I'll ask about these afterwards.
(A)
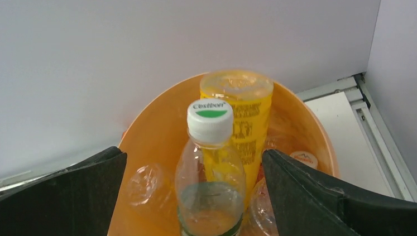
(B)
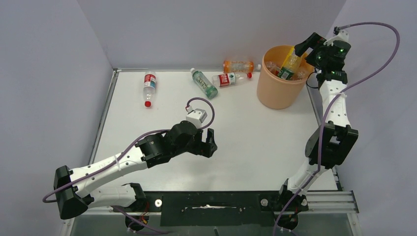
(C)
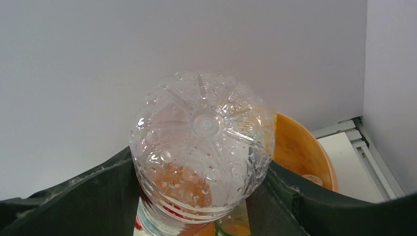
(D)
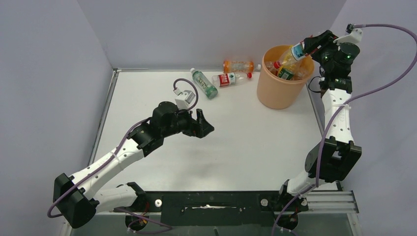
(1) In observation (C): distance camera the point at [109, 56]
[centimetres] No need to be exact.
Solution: The camera sees the point at [109, 56] at a depth of 39 centimetres.
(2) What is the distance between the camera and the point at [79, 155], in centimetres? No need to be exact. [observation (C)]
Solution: The camera's distance to the point at [79, 155] comes out to 58 centimetres.
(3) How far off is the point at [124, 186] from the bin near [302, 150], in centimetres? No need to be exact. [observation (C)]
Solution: The bin near [302, 150] and the point at [124, 186] sit about 31 centimetres from each other.
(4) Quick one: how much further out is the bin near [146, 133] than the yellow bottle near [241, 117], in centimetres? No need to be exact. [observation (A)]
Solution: The bin near [146, 133] is more remote from the camera than the yellow bottle near [241, 117] by 10 centimetres.
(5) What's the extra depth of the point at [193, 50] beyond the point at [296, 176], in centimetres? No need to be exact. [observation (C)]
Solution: How much farther the point at [193, 50] is than the point at [296, 176] from the camera: 31 centimetres.
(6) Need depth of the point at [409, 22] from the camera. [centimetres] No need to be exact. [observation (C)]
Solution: The distance between the lens and the point at [409, 22] is 31 centimetres.
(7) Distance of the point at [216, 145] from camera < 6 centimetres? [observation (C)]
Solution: nope
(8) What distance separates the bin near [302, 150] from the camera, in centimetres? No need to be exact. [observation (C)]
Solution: Judging by eye, the bin near [302, 150] is 36 centimetres from the camera.
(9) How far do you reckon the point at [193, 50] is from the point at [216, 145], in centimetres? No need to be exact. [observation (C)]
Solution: A straight line from the point at [193, 50] to the point at [216, 145] would be 33 centimetres long.
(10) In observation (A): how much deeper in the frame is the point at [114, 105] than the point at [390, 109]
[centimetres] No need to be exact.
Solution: Depth-wise, the point at [114, 105] exceeds the point at [390, 109] by 10 centimetres.
